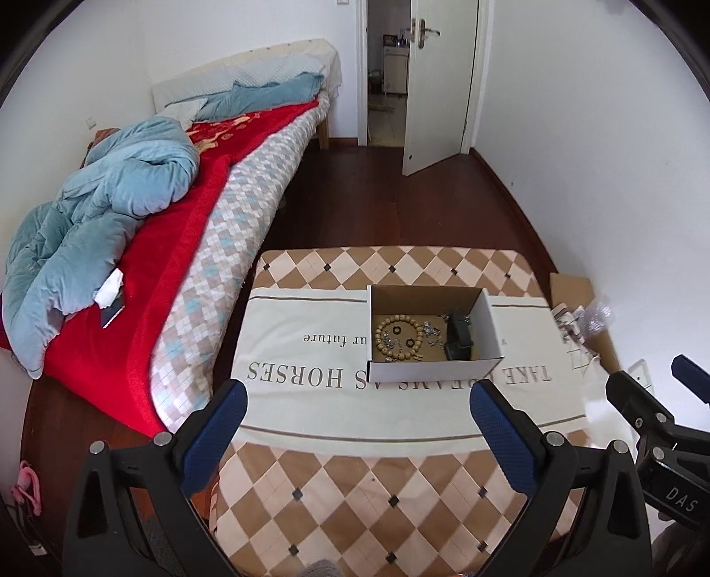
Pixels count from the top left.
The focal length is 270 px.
distance camera the bed @ column 187, row 249
(1) 74cm
(2) 49cm
Answer:
(2) 49cm
I'd like the distance from the camera to the checkered table @ column 355, row 484.
(1) 14cm
(2) 28cm
Answer:
(2) 28cm
Distance of the open door @ column 439, row 84 from camera < 200cm?
(1) No
(2) Yes
Answer:
(2) Yes
What's the range from the camera to the open white cardboard box @ column 437, row 375?
(1) 35cm
(2) 137cm
(3) 271cm
(4) 69cm
Answer:
(1) 35cm
Estimate, in the real 3D scene, the distance from the checkered table @ column 355, row 484 to the open door @ column 439, row 84.
(1) 355cm
(2) 193cm
Answer:
(2) 193cm
Taking 80cm as the threshold, is the spot at pixel column 527, row 177 beyond it from the camera?
(1) Yes
(2) No
Answer:
(1) Yes
